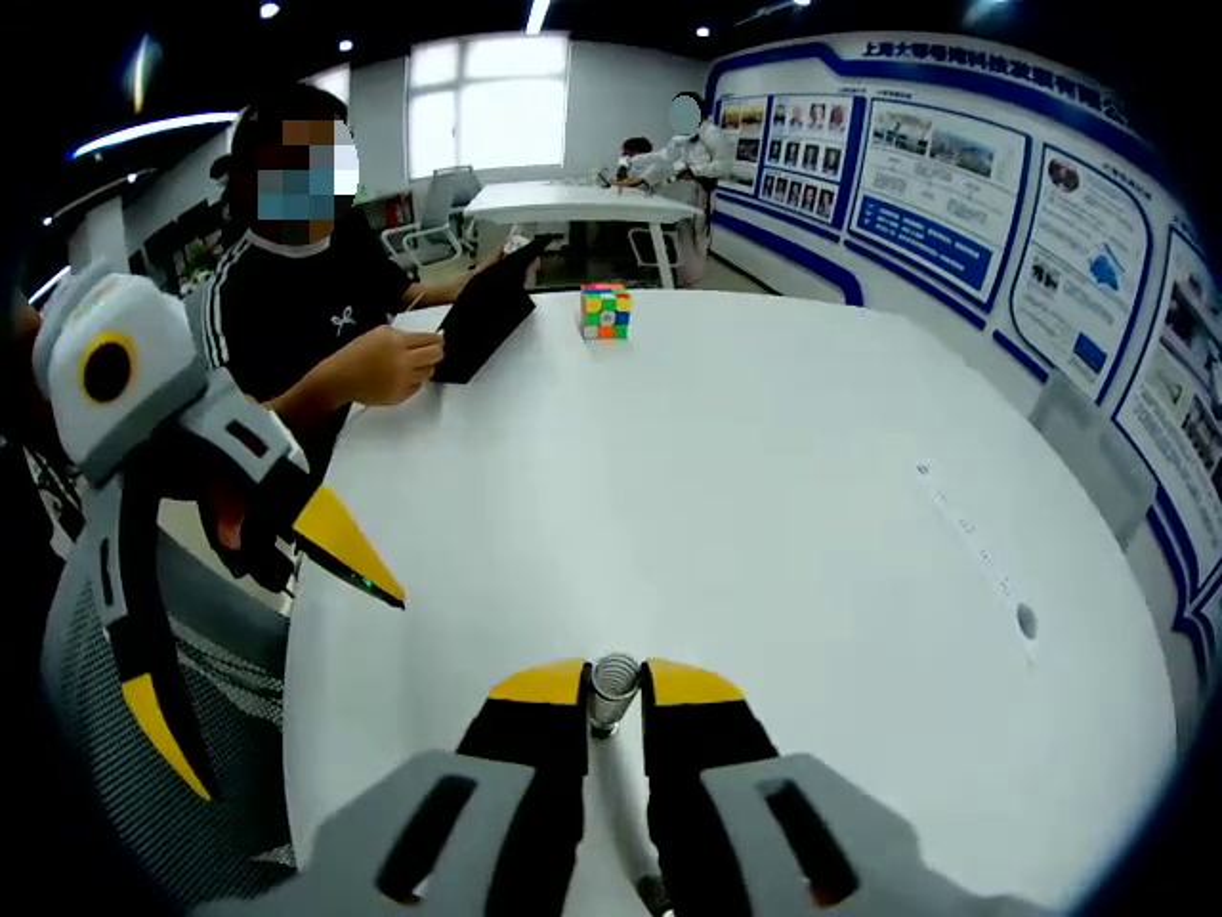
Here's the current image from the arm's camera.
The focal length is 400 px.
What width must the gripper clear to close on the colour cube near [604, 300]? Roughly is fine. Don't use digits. six centimetres
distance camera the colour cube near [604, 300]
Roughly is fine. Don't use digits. forty-five centimetres
